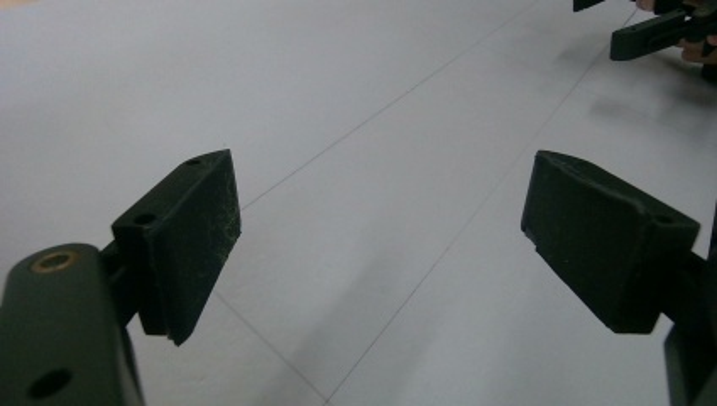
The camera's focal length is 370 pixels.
Query: Please compare pixel (503, 88) and pixel (173, 305) and say which is nearer to the camera.
Result: Between pixel (503, 88) and pixel (173, 305), the one that comes first in depth is pixel (173, 305).
Query: Please tell me whether pixel (256, 38) or pixel (658, 383) is farther from the camera.
Result: Comparing how far pixel (256, 38) and pixel (658, 383) are from the camera, the farther is pixel (256, 38).
Query: Pixel (629, 369) is how far from pixel (256, 38)?
Result: The estimated distance from pixel (629, 369) to pixel (256, 38) is 32.3 cm.
Query: What's the depth to pixel (114, 212)?
Result: From the viewpoint of this photo, pixel (114, 212) is 17.6 cm away.
Query: quick q: pixel (398, 168) farther from cam than pixel (629, 369)? Write 1 for yes and 0 for no.
Result: 1
